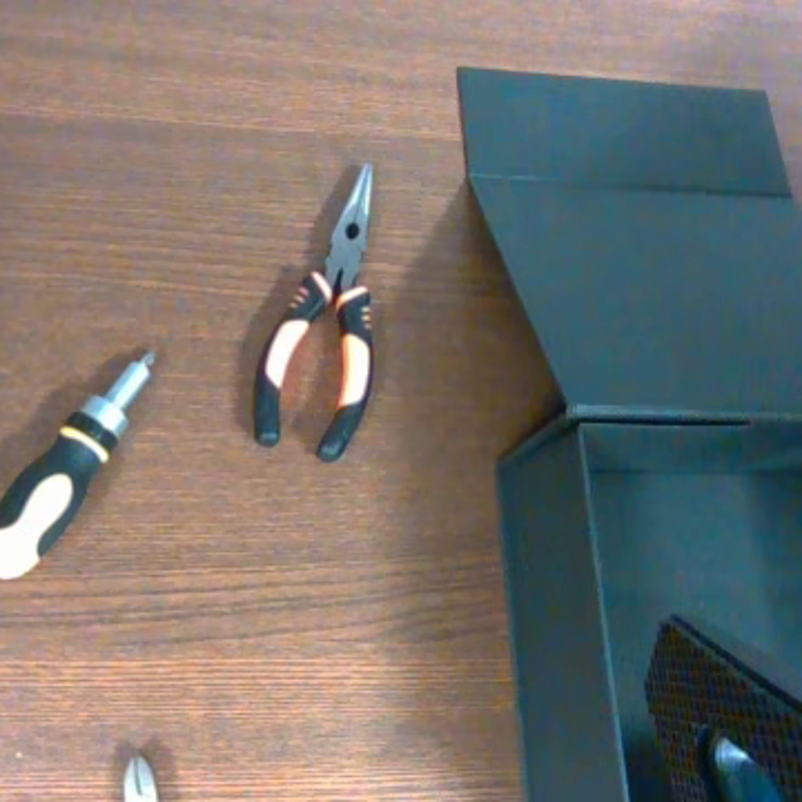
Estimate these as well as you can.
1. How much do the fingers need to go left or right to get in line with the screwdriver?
Just about 0.113 m left.
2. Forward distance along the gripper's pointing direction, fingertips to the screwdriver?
0.177 m more.
